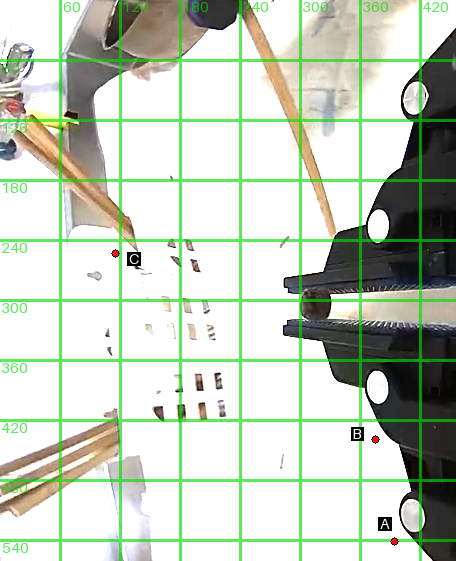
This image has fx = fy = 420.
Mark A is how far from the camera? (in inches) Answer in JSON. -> {"value_in": 9.1}
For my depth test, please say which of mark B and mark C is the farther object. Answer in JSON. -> {"value": "mark C"}
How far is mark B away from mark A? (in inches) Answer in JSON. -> {"value_in": 3.1}
